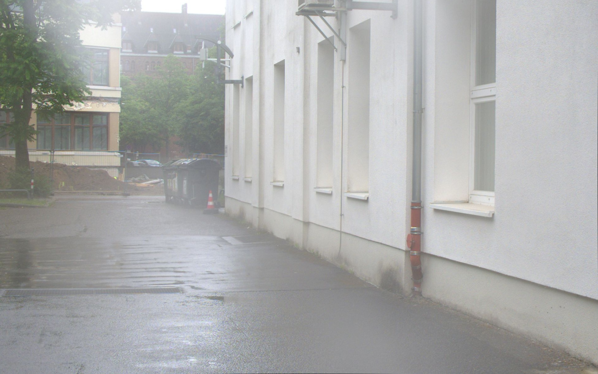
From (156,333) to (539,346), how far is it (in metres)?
3.38

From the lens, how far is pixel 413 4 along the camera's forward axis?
11.9 m

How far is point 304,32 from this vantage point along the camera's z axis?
58.5 ft

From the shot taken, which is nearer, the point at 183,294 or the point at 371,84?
the point at 183,294

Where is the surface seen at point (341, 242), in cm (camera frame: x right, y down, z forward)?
(65, 85, 1557)

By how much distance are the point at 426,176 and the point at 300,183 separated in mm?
6948

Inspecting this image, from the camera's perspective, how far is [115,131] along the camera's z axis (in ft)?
229

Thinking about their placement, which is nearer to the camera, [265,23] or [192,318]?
[192,318]

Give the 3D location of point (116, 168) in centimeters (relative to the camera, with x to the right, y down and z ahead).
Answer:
(-1183, -94, 6972)

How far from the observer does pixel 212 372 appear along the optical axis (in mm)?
7848

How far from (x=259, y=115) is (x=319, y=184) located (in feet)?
24.4

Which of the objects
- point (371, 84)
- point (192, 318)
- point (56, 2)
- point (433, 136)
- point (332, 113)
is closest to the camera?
point (192, 318)

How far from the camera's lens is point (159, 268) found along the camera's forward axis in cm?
1552

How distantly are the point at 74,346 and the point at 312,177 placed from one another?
877 centimetres

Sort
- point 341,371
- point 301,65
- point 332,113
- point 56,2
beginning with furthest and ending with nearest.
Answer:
1. point 56,2
2. point 301,65
3. point 332,113
4. point 341,371

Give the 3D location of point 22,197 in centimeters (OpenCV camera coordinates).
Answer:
(-862, 43, 3350)

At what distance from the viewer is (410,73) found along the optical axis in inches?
481

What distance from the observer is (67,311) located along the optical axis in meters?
11.1

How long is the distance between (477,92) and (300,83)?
7.41 metres

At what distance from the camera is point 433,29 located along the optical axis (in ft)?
38.7

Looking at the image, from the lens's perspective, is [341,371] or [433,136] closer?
[341,371]

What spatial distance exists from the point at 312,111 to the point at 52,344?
355 inches

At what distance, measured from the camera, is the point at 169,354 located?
8562mm
